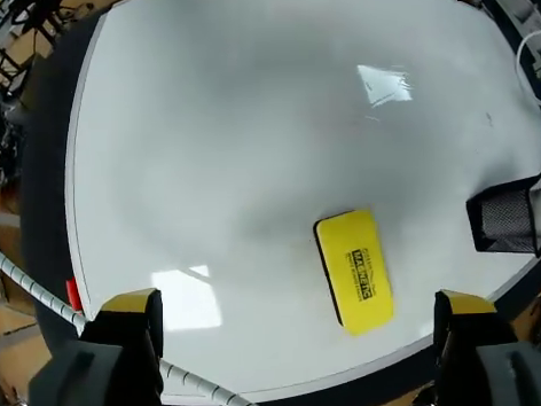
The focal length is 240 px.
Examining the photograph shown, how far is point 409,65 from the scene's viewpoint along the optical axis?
0.24 metres

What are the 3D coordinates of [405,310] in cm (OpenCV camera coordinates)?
(13.9, 11.7, 21.0)

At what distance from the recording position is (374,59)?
23.8cm

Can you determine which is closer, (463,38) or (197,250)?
(197,250)

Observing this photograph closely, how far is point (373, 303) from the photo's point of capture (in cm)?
18.5

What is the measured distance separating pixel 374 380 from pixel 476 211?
23.7 cm

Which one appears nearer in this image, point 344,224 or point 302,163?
point 344,224

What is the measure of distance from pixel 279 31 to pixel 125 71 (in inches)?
7.81

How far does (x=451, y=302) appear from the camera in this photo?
68 millimetres

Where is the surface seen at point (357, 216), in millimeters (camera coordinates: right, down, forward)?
(72, 12, 194)

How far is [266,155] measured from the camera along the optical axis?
22.3 cm

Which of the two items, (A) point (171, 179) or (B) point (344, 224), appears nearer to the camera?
(B) point (344, 224)

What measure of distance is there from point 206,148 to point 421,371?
0.36 m

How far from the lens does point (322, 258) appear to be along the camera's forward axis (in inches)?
8.06

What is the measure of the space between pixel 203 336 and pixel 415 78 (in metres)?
0.38

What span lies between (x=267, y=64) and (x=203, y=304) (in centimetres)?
25.3

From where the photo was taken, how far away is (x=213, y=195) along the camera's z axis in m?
0.22

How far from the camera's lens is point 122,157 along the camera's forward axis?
21.9 centimetres

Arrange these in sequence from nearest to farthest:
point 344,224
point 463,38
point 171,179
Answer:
point 344,224 < point 171,179 < point 463,38

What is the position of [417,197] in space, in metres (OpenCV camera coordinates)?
(0.155, -0.004, 0.222)

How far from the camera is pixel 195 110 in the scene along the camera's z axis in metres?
0.23

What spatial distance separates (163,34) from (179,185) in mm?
207

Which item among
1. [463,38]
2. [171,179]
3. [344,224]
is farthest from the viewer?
[463,38]
